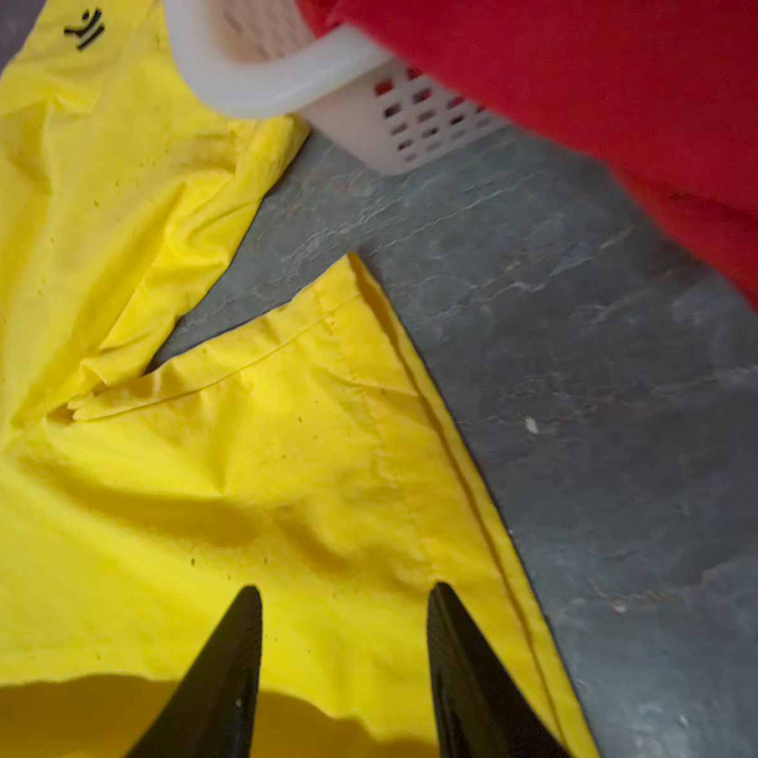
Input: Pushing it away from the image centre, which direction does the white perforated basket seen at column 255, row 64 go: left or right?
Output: left
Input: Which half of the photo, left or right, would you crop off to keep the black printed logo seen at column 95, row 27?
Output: right
